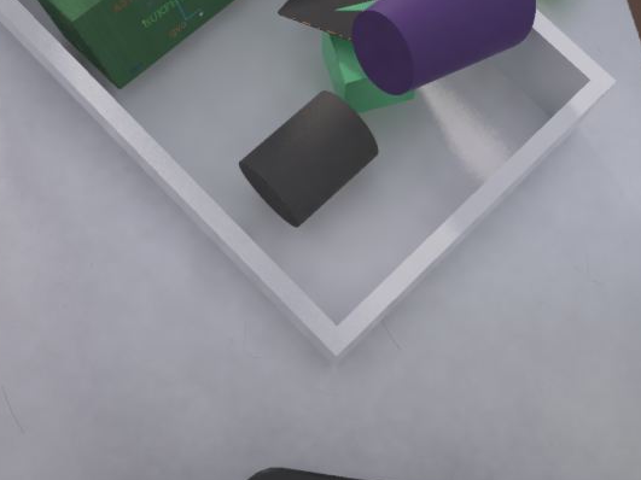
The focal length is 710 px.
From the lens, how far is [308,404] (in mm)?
484

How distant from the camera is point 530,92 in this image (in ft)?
1.736

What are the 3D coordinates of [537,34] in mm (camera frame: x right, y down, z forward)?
(147, -140, 472)

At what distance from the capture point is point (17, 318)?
0.500 metres

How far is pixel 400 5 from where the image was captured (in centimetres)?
41.1

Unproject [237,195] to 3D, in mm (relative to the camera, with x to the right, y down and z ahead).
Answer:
(-59, -31, 518)

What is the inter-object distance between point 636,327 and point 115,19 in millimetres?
415

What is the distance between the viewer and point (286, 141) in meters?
0.467

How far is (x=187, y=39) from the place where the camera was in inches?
21.60

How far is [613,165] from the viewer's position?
1.724ft

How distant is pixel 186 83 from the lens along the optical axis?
0.540m

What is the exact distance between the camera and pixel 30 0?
1.826 feet

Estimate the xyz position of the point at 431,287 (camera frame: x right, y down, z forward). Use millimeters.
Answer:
(79, 34, 503)
